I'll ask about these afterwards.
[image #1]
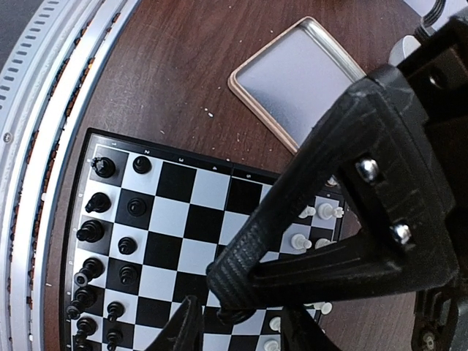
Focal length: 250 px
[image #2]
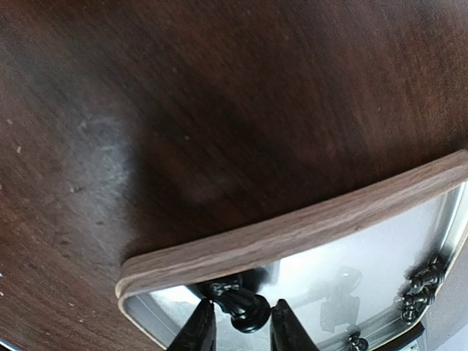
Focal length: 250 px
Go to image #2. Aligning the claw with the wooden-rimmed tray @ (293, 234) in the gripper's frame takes 1.5 centimetres right and 4.2 centimetres up.
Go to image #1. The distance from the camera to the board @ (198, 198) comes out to 21.9 centimetres.
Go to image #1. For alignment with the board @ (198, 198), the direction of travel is left.
